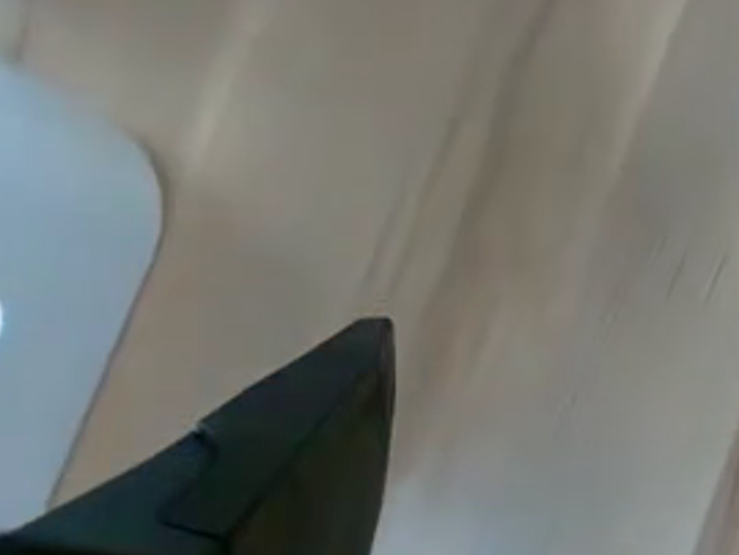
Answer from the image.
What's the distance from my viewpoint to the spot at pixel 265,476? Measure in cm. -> 6.9
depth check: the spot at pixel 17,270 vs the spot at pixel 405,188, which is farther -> spot at pixel 405,188
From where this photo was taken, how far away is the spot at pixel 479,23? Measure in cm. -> 19.8
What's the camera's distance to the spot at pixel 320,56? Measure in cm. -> 20.7
